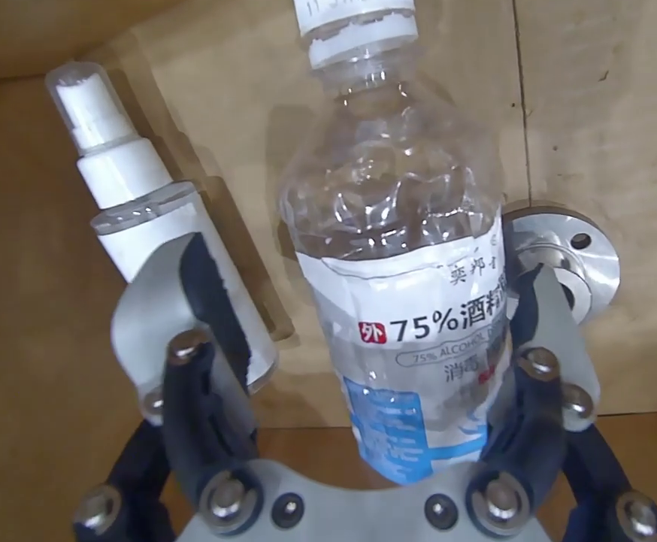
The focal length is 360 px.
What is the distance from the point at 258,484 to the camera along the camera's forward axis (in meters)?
0.064

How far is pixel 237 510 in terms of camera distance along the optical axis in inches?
2.35

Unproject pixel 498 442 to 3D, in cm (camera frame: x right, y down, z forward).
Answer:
(3.5, 3.5, 7.1)

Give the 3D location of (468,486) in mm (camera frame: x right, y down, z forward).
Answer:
(24, 37, 60)

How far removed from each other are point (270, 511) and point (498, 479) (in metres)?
0.039

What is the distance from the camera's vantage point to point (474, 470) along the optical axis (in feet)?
0.207

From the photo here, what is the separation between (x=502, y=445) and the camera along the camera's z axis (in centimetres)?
6.9

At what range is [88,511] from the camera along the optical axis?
0.072 meters

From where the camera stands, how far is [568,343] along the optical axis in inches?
3.54

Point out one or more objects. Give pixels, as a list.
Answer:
- box (652, 120)
- clear bottle (386, 195)

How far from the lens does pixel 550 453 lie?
0.220 ft

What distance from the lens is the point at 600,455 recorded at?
0.238ft
